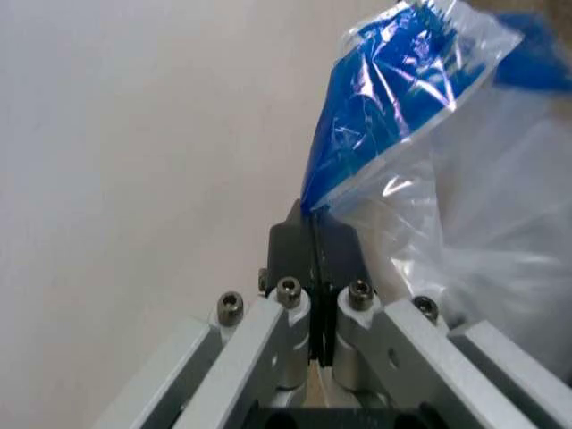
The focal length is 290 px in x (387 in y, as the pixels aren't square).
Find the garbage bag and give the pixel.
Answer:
(420, 169)

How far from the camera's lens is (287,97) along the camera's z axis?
1.340 feet

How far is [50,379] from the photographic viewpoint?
0.30 meters

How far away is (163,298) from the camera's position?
361 mm

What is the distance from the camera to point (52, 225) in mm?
262

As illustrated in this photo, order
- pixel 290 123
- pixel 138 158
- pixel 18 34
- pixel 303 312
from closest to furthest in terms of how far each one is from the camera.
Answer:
1. pixel 303 312
2. pixel 18 34
3. pixel 138 158
4. pixel 290 123

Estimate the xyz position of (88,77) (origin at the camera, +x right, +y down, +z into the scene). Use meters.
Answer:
(-0.170, -0.093, 0.251)

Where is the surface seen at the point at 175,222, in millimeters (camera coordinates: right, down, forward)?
(-128, 3, 344)

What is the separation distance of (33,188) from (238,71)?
8.63 inches

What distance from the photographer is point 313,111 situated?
451 millimetres

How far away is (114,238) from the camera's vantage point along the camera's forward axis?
0.991 ft

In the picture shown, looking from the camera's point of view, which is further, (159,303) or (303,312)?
(159,303)

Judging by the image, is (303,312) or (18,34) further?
(18,34)

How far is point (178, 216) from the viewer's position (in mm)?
345

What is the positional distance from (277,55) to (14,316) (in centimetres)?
34.7

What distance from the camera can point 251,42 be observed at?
0.35 m

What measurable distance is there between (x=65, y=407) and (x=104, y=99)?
0.25 m

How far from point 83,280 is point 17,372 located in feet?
0.27
